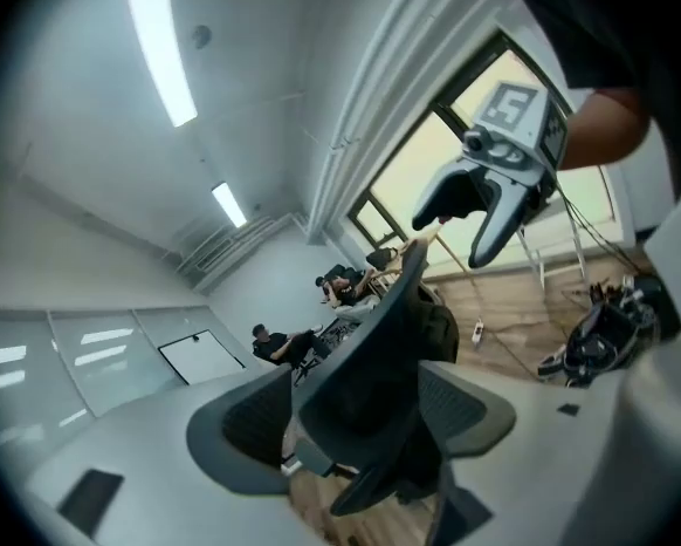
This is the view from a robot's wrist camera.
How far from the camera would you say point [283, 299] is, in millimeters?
I'd estimate 3645 mm.
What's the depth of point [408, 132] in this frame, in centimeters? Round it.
Roughly 175 cm from the viewpoint.
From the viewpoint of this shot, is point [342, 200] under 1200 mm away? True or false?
false
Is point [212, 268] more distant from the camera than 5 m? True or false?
false
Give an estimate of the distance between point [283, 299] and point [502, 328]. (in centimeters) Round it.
About 359 cm.
